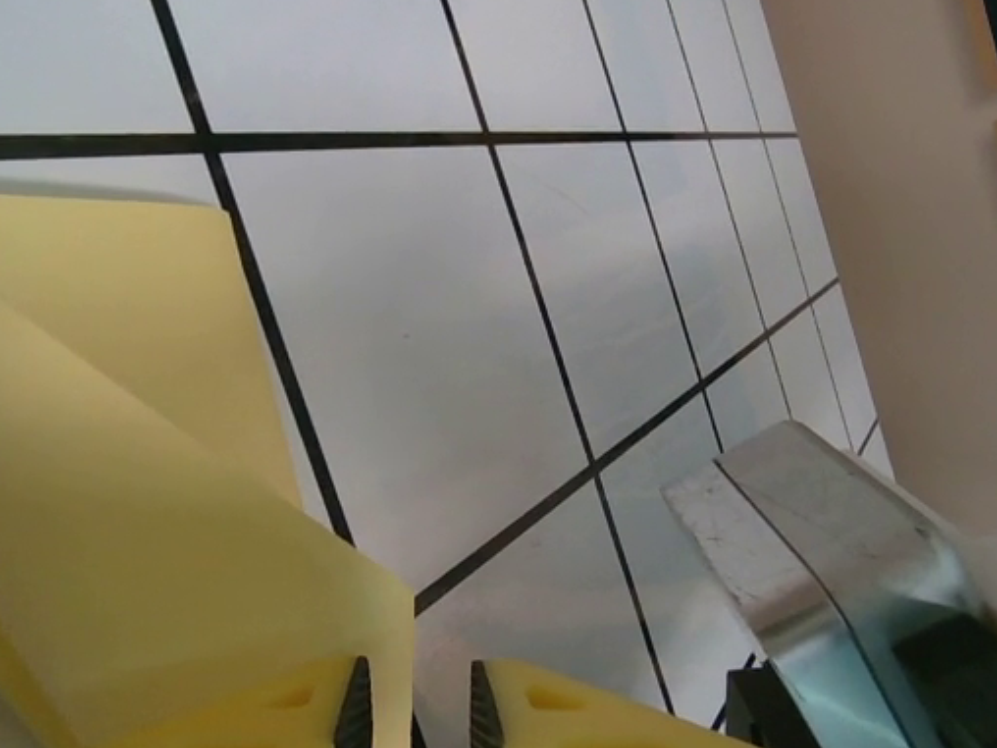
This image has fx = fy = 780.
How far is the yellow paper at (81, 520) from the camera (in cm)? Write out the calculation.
Actual span ≈ 3.9 cm
Edges: (2, 627), (164, 409)
Apparent span = √((164 − 2)² + (627 − 409)²) = 272 px
Depth = focal length × actual span ÷ apparent span = 780 × 3.9 ÷ 272 = 11.2 cm
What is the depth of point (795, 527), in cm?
9.5
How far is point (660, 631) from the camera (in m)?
0.24
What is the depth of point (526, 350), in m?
0.21
